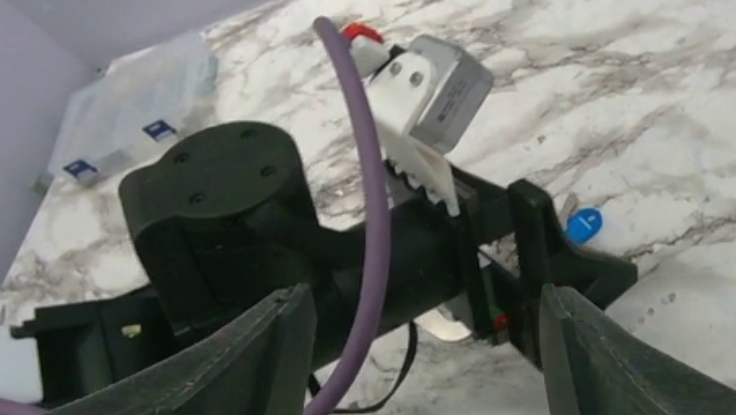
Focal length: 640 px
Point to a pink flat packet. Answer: I can't answer that: there isn't a pink flat packet in the photo.
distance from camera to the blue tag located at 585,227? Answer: It's 440mm away.
